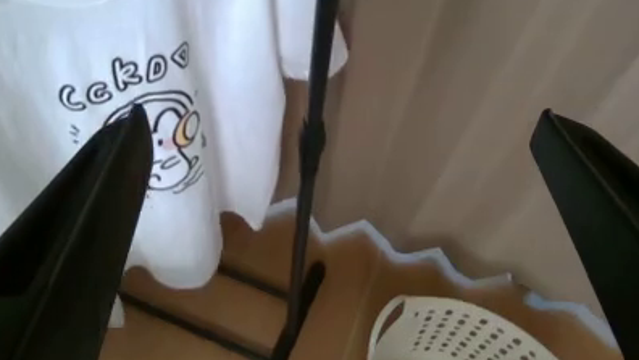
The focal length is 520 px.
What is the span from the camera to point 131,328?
1.19 m

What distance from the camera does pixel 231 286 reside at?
1254mm

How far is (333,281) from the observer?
4.253 feet

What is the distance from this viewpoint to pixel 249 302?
124.0 centimetres

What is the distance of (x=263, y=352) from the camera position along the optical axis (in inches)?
46.81
